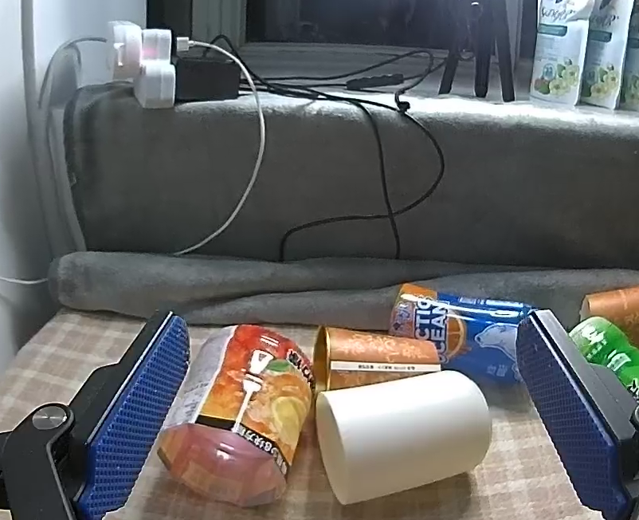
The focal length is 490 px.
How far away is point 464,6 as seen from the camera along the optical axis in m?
0.421

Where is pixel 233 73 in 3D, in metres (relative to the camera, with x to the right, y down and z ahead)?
(-0.080, -0.167, 0.420)

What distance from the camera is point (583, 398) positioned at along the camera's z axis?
0.080 m

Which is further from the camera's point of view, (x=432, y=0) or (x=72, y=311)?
(x=432, y=0)

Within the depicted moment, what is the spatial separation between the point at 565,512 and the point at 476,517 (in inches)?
2.31

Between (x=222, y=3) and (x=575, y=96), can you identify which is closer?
(x=575, y=96)

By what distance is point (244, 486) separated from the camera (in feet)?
0.839

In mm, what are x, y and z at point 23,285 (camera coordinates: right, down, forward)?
(-316, 39, 457)

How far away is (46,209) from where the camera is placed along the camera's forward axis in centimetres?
47.9

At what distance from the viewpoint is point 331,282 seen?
17.59 inches

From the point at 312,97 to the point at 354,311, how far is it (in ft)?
0.641

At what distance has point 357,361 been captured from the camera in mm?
317

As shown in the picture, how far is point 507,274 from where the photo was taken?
432mm

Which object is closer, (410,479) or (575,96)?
(410,479)

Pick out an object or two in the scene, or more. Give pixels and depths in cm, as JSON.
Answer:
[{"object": "blue bottle", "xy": [463, 332], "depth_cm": 35.9}, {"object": "orange juice bottle", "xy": [240, 416], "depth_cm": 25.0}, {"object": "white cup", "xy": [403, 434], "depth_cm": 25.7}]

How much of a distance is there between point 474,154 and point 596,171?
0.414ft

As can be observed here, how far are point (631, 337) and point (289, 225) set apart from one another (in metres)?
0.327

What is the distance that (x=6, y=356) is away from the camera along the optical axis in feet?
1.397
